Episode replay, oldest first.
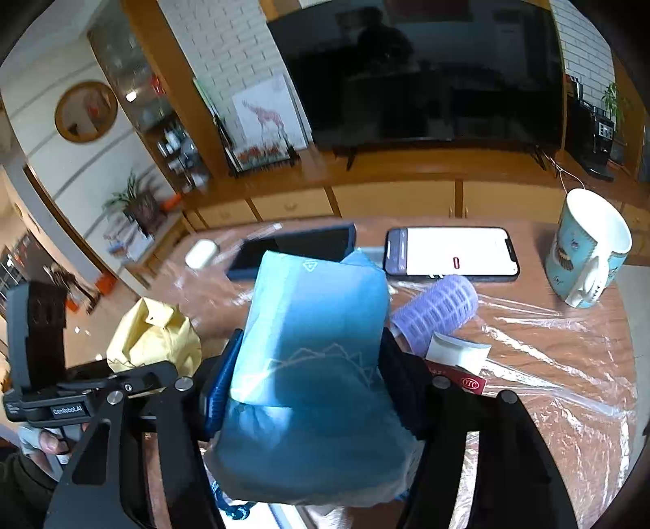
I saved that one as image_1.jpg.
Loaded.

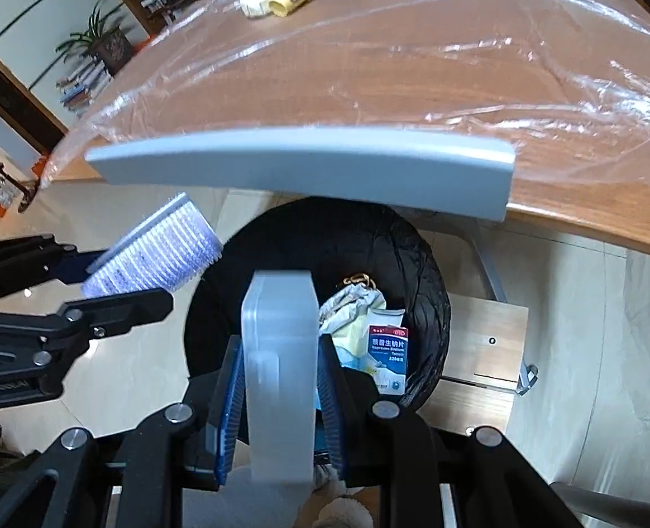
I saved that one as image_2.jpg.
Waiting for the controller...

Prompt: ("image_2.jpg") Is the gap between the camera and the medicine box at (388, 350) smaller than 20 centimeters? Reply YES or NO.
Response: NO.

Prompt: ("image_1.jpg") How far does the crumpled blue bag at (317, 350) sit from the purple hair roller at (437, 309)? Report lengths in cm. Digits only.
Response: 11.9

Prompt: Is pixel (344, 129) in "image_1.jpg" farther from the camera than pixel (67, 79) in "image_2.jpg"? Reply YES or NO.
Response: NO.

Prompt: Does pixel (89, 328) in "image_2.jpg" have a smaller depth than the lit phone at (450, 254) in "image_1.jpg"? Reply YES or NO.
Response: YES.

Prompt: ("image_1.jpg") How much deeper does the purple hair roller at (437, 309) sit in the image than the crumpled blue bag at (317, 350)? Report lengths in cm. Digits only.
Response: 7.7

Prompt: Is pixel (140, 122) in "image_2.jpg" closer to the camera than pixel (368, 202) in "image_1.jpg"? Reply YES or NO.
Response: YES.

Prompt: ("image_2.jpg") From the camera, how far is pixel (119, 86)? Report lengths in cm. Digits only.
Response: 34.8

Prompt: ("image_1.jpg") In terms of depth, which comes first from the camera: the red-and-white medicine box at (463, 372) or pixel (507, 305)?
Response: red-and-white medicine box at (463, 372)

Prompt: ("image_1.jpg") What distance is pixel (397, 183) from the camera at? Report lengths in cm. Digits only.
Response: 94.4

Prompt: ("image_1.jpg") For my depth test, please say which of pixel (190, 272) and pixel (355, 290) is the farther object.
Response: pixel (190, 272)

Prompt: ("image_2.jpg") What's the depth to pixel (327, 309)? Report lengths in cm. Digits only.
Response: 40.1

